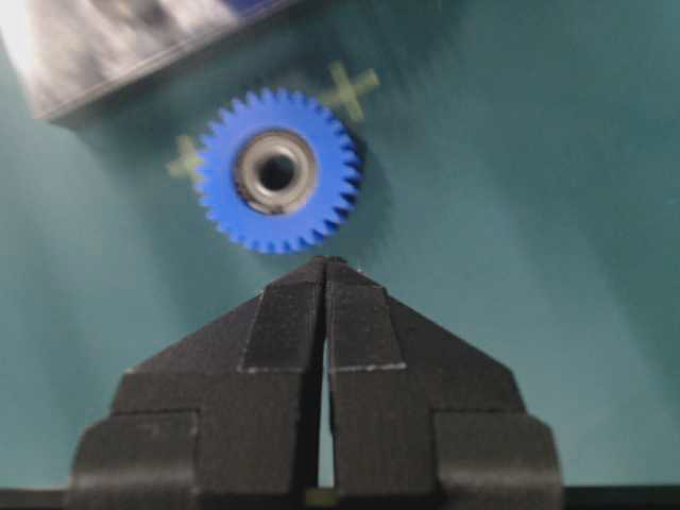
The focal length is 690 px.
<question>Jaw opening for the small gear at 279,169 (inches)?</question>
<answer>2.5 in, roughly.</answer>
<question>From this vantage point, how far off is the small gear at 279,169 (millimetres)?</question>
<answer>Somewhere near 274 mm.</answer>
